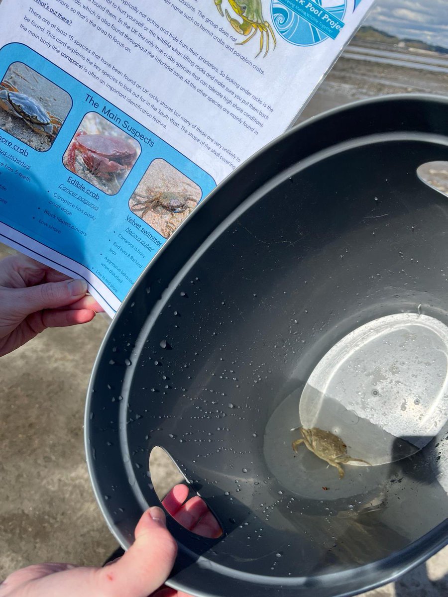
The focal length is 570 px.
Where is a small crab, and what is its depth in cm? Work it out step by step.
Location: (326, 447)
Edges: (299, 430), (369, 463)
Size in the image = sqrt((369 - 299)**2 + (463 - 430)**2) = 77 px
Actual size ~ 6.3 cm
Distance = focal length * actual size / size in the image = 570 * 6.3 / 77 = 46.6 cm
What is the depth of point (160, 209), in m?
0.407
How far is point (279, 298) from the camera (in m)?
0.442
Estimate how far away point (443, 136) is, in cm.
35.3
